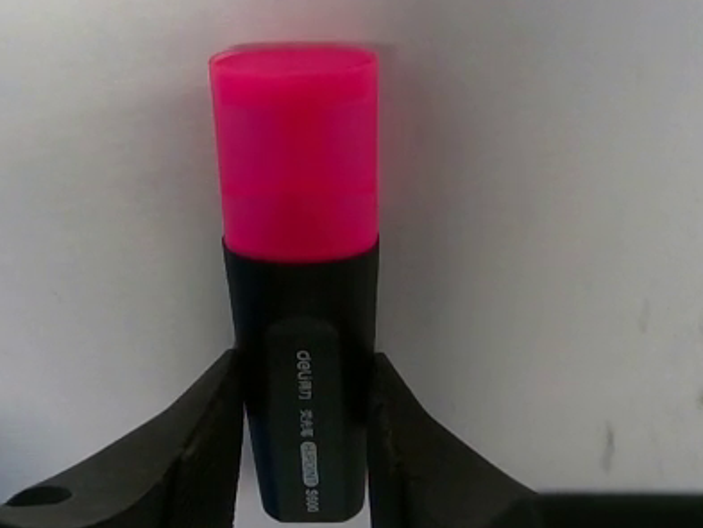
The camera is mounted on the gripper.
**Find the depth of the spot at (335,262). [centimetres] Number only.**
11.8

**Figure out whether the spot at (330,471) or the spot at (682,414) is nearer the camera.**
spot at (330,471)

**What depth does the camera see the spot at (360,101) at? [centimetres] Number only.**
10.8

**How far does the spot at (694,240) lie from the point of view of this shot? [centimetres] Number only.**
14.0

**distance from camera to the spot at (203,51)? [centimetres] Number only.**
11.8

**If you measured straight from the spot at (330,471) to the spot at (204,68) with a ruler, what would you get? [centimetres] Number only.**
8.1

